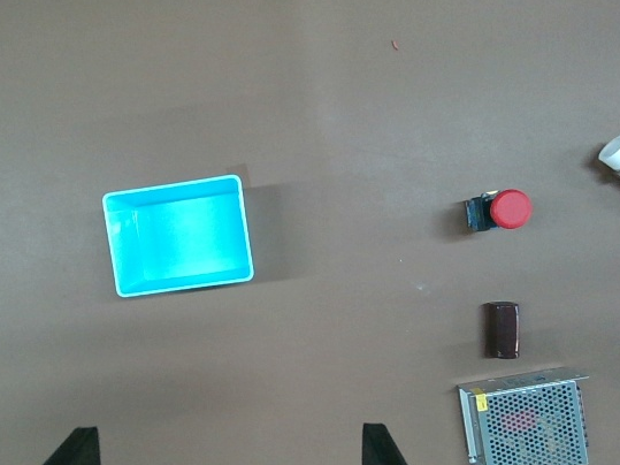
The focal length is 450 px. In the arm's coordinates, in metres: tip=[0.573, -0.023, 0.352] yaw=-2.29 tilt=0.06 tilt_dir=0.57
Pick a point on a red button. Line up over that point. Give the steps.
Red button: at (512, 207)
Spot straight below the gripper: (270, 298)
Offset right in the image ~ 0.241 m
Offset up in the image ~ 0.095 m
Image right, in the arm's axes = (cos(yaw), sin(yaw)) = (cos(-2.29), sin(-2.29)) = (-0.659, -0.752)
Image up, in the arm's axes = (-sin(yaw), cos(yaw)) = (0.752, -0.659)
Move = offset right * image right + offset up * image up = 0.241 * (-0.659, -0.752) + 0.095 * (0.752, -0.659) = (-0.087, -0.244) m
Target = tip + move = (0.573, -0.023) + (-0.087, -0.244) = (0.486, -0.267) m
Distance to move = sqrt((-0.087)**2 + (-0.244)**2) = 0.259 m
Lined up before the move (within 0.02 m)? 0.259 >= 0.02, so no
